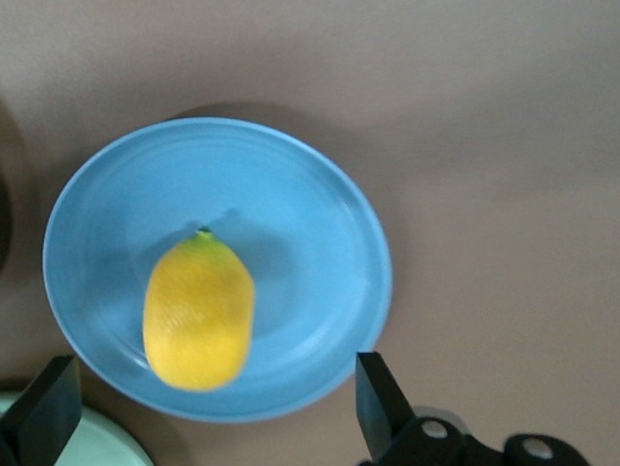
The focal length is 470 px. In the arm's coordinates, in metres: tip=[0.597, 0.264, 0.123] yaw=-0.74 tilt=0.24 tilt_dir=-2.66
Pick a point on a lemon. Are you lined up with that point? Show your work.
Lemon: pixel (198, 308)
Going straight down, the gripper lands at: (245, 225)
Offset right in the picture: about -0.019 m
Offset up in the picture: about -0.020 m
Picture right, in the arm's axes = (cos(yaw), sin(yaw)) = (cos(-0.74), sin(-0.74)) = (0.738, -0.674)
Picture up, in the arm's axes = (-sin(yaw), cos(yaw)) = (0.674, 0.738)
Move = offset right * picture right + offset up * picture up = -0.019 * (0.738, -0.674) + (-0.020) * (0.674, 0.738) = (-0.028, -0.002) m
Goal = tip + move = (0.597, 0.264) + (-0.028, -0.002) = (0.569, 0.262) m
Length of the move = sqrt((-0.028)^2 + (-0.002)^2) = 0.028 m
Lined up (within 0.02 m)? 0.028 >= 0.02, so no
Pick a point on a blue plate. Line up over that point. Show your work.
Blue plate: pixel (308, 235)
Going straight down, the gripper lands at: (245, 225)
Offset right in the picture: about 0.036 m
Offset up in the picture: about -0.005 m
Picture right, in the arm's axes = (cos(yaw), sin(yaw)) = (cos(-0.74), sin(-0.74)) = (0.738, -0.674)
Picture up, in the arm's axes = (-sin(yaw), cos(yaw)) = (0.674, 0.738)
Move = offset right * picture right + offset up * picture up = 0.036 * (0.738, -0.674) + (-0.005) * (0.674, 0.738) = (0.023, -0.028) m
Goal = tip + move = (0.597, 0.264) + (0.023, -0.028) = (0.620, 0.236) m
Length of the move = sqrt(0.023^2 + (-0.028)^2) = 0.036 m
Lined up before moving (within 0.02 m)? 0.036 >= 0.02, so no
